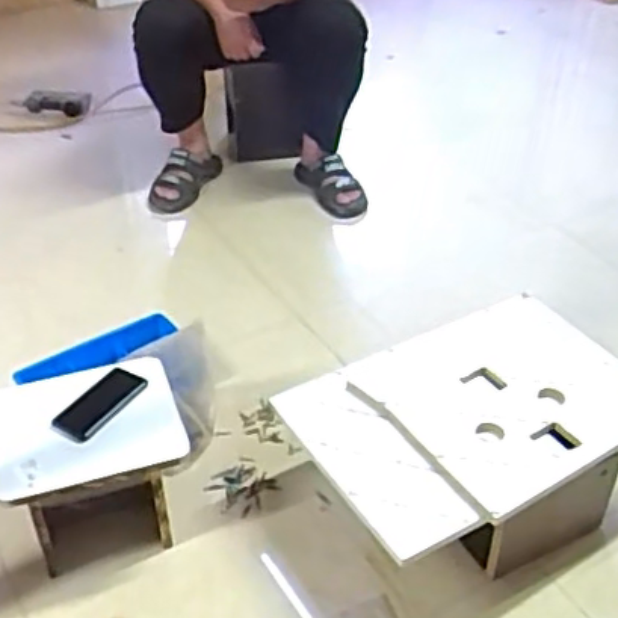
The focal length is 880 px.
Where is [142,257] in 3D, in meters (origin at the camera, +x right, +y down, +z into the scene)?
(-0.438, -0.135, 2.313)

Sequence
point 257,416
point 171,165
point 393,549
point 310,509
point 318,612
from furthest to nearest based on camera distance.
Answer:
1. point 171,165
2. point 257,416
3. point 310,509
4. point 318,612
5. point 393,549

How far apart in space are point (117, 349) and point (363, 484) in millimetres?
635

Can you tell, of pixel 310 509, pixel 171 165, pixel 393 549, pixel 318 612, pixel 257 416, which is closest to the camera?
pixel 393 549

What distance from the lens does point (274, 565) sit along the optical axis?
152.4 centimetres

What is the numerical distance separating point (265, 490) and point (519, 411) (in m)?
0.497

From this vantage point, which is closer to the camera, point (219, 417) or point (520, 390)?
point (520, 390)

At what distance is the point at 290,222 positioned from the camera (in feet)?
7.785

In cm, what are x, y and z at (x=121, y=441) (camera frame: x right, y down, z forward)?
(-31.1, 22.1, 144.6)

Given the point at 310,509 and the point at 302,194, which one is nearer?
the point at 310,509

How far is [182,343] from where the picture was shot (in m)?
1.690

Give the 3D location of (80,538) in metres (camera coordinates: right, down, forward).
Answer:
(-0.404, 0.407, 1.540)

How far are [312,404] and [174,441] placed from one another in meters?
0.251

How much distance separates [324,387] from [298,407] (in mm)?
63

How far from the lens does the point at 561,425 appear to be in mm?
1483

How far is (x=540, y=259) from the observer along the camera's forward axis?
234.8 centimetres

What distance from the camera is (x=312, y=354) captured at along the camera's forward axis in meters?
2.026

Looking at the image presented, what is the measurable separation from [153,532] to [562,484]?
71.9 centimetres

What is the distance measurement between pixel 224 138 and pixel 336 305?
903 mm

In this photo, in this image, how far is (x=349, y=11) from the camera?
2.242m

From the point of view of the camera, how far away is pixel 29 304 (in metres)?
2.217

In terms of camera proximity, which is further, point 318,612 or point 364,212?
point 364,212

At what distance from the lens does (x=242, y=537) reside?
1578mm
